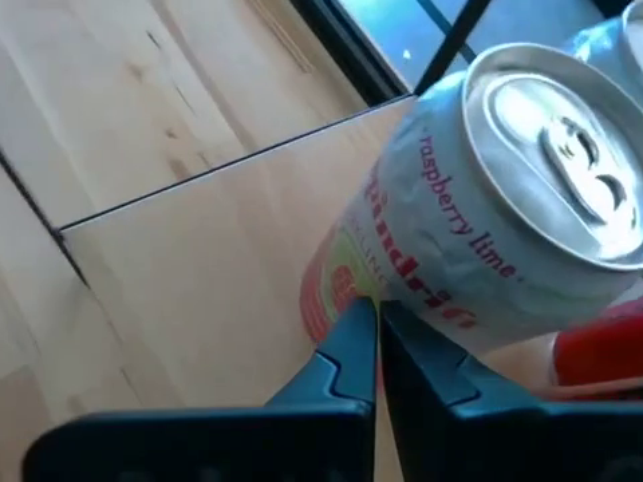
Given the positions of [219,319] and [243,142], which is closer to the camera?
[219,319]

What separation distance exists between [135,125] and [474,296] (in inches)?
8.97

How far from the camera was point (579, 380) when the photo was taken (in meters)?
0.177

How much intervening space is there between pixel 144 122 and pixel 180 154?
0.028m

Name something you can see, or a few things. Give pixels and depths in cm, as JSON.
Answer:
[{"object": "raspberry-lime can", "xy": [512, 216], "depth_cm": 7.9}]

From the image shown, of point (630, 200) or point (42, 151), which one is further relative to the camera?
point (42, 151)

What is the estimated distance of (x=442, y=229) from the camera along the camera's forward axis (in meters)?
0.089

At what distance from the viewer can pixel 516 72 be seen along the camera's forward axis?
9.7cm

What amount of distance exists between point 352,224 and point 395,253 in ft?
0.068

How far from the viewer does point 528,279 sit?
0.274ft

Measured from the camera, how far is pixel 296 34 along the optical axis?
0.316m

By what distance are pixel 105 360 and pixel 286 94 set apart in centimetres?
19.2

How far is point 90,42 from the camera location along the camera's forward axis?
269 millimetres

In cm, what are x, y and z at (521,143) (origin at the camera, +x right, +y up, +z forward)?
(4.2, 2.0, 8.8)

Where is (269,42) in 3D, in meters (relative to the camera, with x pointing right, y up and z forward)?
(-0.036, 0.139, 0.307)

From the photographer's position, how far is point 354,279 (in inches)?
4.68

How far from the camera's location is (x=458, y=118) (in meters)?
0.084

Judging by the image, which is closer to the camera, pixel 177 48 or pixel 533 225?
pixel 533 225
